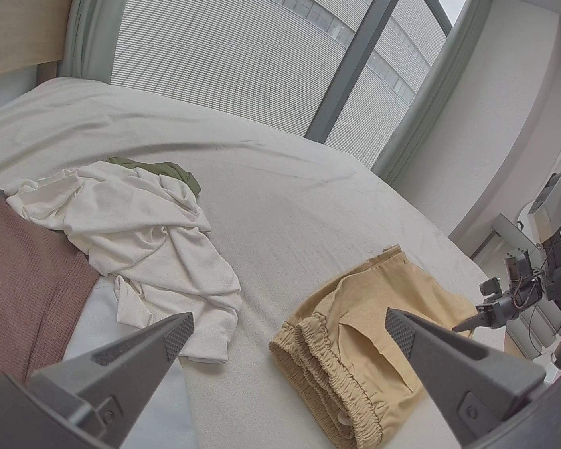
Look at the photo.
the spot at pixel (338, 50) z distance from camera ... 109.3 cm
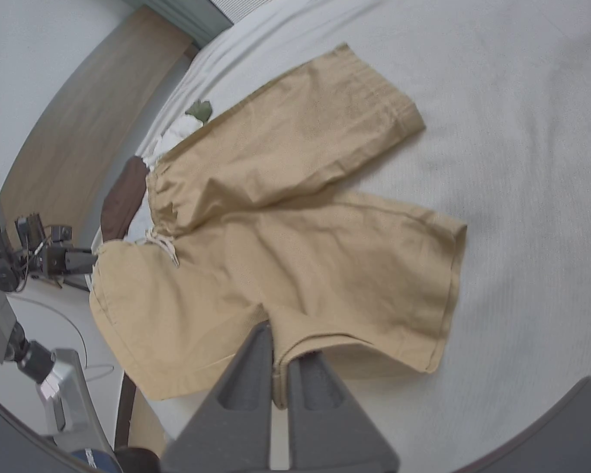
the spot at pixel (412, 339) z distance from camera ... 13.9 cm
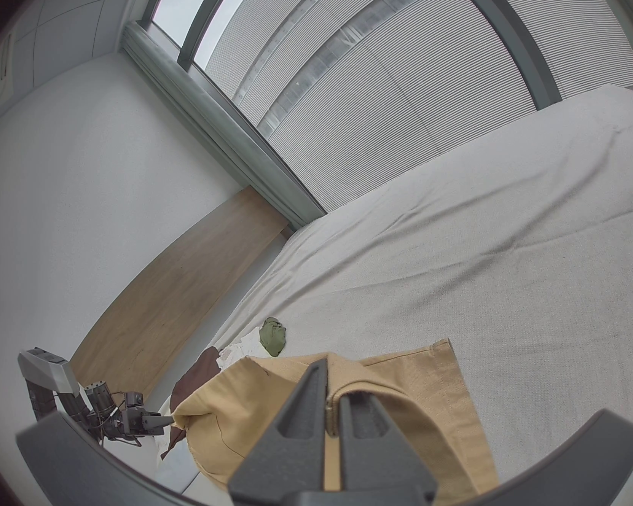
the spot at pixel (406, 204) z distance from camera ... 54.5 cm
